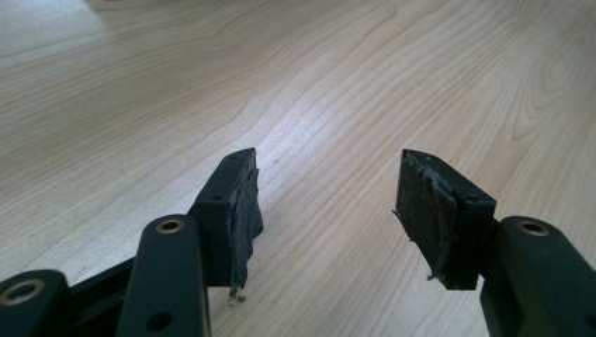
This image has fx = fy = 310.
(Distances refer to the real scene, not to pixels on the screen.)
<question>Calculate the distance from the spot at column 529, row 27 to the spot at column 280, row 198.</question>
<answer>Approx. 30.5 cm</answer>
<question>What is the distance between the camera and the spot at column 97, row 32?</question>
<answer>Approx. 15.9 cm</answer>
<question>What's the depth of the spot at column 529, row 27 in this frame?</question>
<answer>Approx. 28.6 cm</answer>
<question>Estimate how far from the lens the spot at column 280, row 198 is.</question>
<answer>Approx. 14.8 cm</answer>
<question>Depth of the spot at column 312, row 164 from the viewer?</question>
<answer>Approx. 16.1 cm</answer>
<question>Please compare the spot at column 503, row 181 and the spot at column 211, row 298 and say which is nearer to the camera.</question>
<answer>The spot at column 211, row 298</answer>
